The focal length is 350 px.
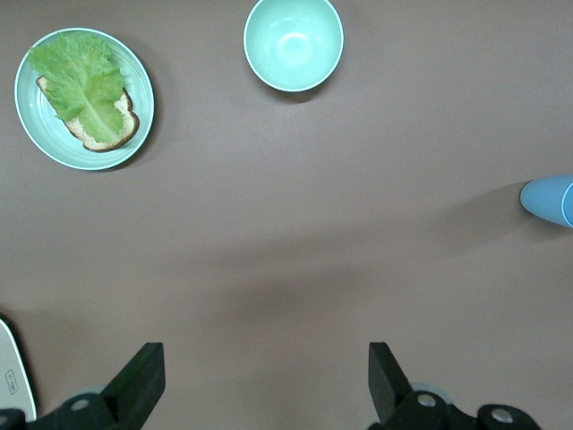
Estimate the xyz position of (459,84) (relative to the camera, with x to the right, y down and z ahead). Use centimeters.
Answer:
(26.2, -20.7, 53.0)

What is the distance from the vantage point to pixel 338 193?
553mm

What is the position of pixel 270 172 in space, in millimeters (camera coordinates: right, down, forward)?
(-29, -73, 547)

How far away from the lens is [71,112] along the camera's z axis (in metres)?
0.500

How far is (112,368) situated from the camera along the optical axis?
59.6 centimetres

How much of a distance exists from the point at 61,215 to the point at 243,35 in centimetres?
40.2

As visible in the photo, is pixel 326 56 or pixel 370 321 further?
pixel 370 321

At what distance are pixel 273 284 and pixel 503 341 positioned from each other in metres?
0.413

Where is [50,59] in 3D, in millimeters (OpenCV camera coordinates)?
(-336, -224, 484)

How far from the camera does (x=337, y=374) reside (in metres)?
0.603

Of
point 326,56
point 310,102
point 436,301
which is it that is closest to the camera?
point 326,56

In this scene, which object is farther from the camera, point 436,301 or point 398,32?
point 436,301

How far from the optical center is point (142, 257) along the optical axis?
1.856 ft

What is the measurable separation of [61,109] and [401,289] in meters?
0.596

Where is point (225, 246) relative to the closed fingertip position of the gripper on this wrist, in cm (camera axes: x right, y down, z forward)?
(-9.4, -1.7, 40.0)

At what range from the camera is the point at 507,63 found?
1.724 feet

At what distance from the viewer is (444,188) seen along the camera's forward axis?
555 mm

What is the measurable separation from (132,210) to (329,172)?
0.321 meters

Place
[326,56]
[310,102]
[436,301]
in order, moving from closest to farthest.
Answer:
[326,56] < [310,102] < [436,301]

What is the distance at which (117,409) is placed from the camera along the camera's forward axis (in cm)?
11.3

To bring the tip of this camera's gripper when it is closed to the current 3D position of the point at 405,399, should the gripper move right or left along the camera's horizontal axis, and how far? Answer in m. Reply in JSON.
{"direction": "right", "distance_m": 0.046}

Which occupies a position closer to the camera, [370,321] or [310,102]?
[310,102]

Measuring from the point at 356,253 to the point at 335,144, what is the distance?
0.589 feet

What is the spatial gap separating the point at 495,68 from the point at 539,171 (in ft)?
0.586

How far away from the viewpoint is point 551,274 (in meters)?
0.580

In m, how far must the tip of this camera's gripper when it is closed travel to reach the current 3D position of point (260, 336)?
0.449

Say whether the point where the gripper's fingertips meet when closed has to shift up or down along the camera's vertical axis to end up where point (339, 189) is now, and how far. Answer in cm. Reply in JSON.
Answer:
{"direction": "up", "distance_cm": 10.9}
